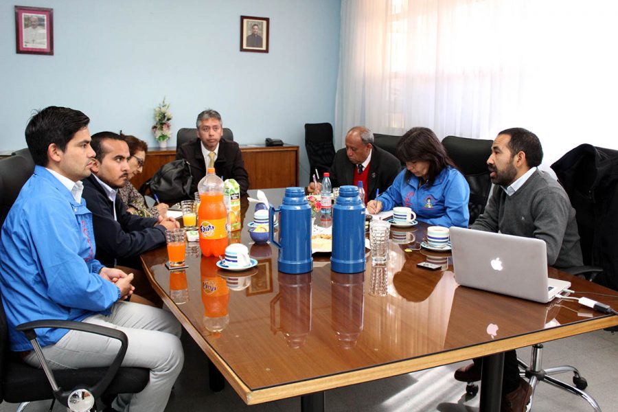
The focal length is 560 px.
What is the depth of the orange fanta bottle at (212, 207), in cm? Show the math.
Opposite edges: (211, 167), (214, 257)
Real span ≈ 34.3 cm
Apparent span = √((214 − 211)² + (257 − 167)²) = 90 px
Distance from the camera = focal length × real span ÷ apparent span = 560 × 34.3 ÷ 90 = 213.4 cm
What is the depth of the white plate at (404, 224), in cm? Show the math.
Opposite edges: (386, 221), (417, 222)
Real span ≈ 14.9 cm
Apparent span = √((417 − 386)² + (222 − 221)²) = 31 px
Distance from the camera = focal length × real span ÷ apparent span = 560 × 14.9 ÷ 31 = 269.2 cm
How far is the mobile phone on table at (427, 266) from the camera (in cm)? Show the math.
Opposite edges: (417, 263), (441, 268)
Real span ≈ 8.9 cm
Apparent span = √((441 − 417)² + (268 − 263)²) = 25 px
Distance from the camera = focal length × real span ÷ apparent span = 560 × 8.9 ÷ 25 = 199.4 cm
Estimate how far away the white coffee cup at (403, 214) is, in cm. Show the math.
Opposite edges: (392, 216), (416, 216)
Real span ≈ 11.3 cm
Apparent span = 416 − 392 = 24 px
Distance from the camera = focal length × real span ÷ apparent span = 560 × 11.3 ÷ 24 = 263.7 cm
